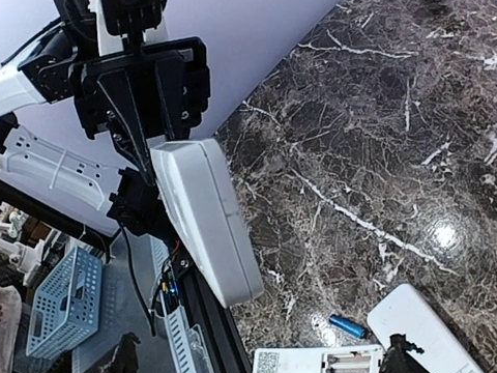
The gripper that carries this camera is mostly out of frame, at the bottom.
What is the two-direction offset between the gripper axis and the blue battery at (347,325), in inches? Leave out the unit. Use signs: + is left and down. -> -3.5, 6.8
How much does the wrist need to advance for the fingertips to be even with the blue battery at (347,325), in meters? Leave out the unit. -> 0.170
